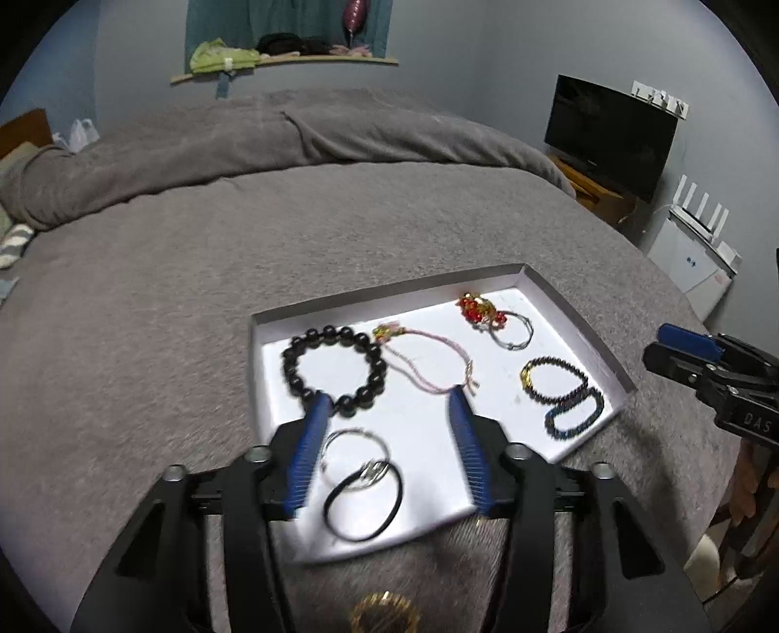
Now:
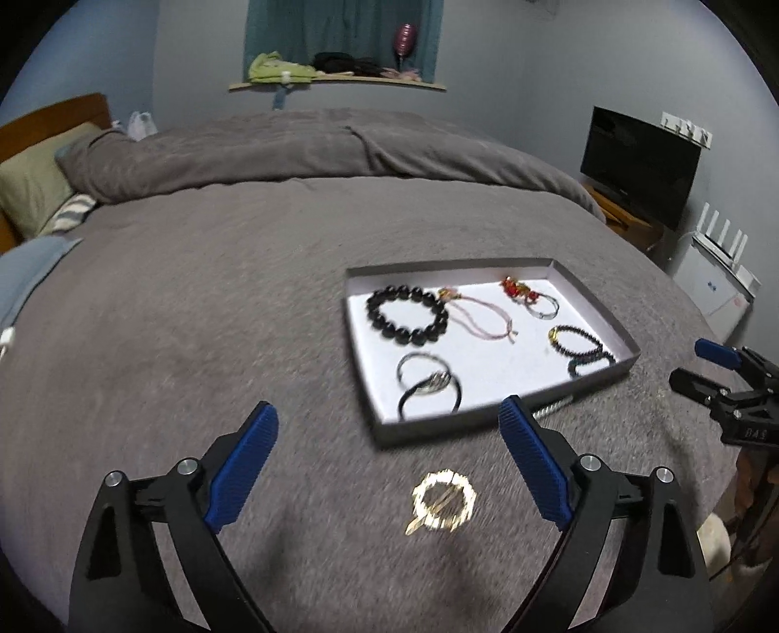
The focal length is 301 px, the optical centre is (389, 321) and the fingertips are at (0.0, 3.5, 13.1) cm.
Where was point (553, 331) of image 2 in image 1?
[526, 370]
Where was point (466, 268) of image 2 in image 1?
[411, 290]
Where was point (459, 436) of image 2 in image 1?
[401, 545]
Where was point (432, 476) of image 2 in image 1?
[369, 596]
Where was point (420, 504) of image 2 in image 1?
[358, 628]
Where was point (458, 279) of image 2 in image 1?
[402, 305]
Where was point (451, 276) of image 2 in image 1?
[391, 303]
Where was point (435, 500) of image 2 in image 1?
[375, 624]
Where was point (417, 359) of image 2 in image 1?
[345, 437]
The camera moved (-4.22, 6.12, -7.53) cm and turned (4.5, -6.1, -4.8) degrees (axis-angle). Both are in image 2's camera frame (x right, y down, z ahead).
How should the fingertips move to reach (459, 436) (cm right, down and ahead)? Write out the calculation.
Match in image 1: (401, 545)
Lens distortion: too large to triangulate
Depth: about 20.9 cm
Right of the camera: about 5.3 cm
Down from the camera: about 8.6 cm
Offset = (right, down, depth) - fingertips = (5.3, 8.6, 20.9) - (0.0, 3.5, 13.1) = (5.3, 5.1, 7.8) cm
Would closing now pinch that exact spot? no
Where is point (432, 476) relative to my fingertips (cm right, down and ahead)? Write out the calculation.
Match in image 1: (369, 596)
Lens distortion: too large to triangulate
Depth: about 18.5 cm
Right of the camera: about 3.0 cm
Down from the camera: about 10.6 cm
Offset = (right, down, depth) - fingertips = (3.0, 10.6, 18.5) - (0.0, 3.5, 13.1) = (3.0, 7.1, 5.4) cm
Would closing now pinch that exact spot? no
